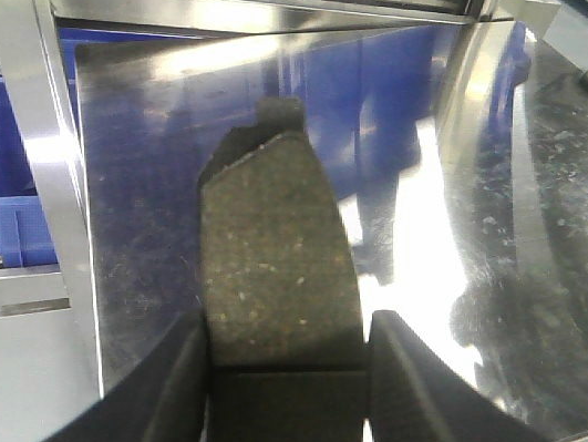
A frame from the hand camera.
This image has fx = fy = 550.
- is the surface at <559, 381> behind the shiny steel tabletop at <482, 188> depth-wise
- no
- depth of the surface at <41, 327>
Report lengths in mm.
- 1152 mm
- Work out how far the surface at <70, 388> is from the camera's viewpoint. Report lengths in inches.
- 42.7 in
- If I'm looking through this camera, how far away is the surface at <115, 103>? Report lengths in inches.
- 21.9 in
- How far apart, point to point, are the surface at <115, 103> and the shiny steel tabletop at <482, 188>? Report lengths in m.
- 0.377 m
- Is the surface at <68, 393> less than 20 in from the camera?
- no
